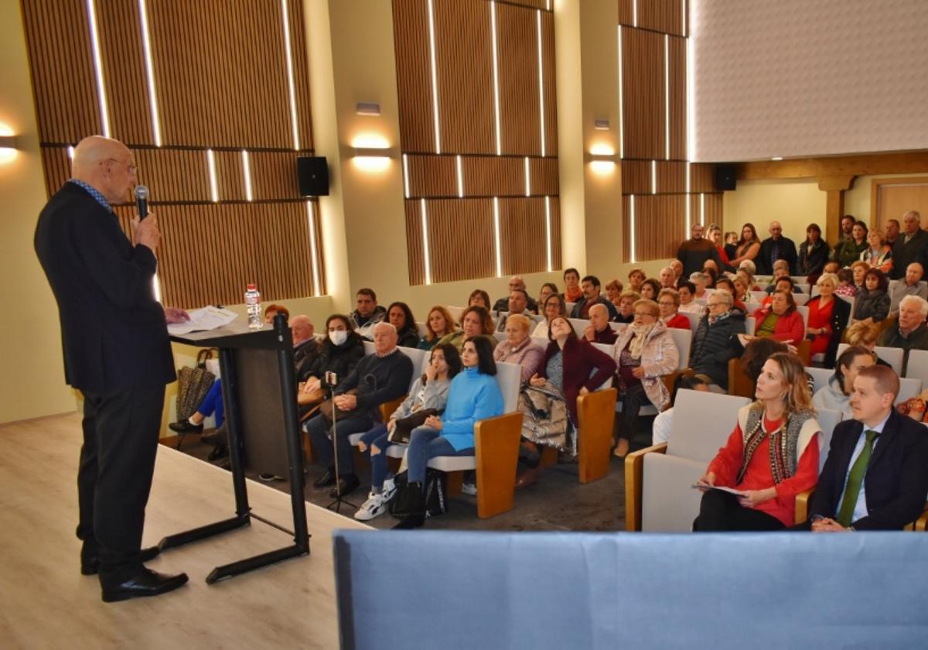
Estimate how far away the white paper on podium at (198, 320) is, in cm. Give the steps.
Edges: (168, 332), (237, 314)
True size ≈ 25.9 cm
Apparent size = √((237 − 168)² + (332 − 314)²) = 71 px
Focal length ≈ 770 px
Depth = focal length × true size ÷ apparent size = 770 × 25.9 ÷ 71 = 280.9 cm
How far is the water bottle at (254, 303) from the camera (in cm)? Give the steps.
Edges: (250, 283), (255, 329)
True size ≈ 18.5 cm
Apparent size = √((255 − 250)² + (329 − 283)²) = 46 px
Depth = focal length × true size ÷ apparent size = 770 × 18.5 ÷ 46 = 309.7 cm
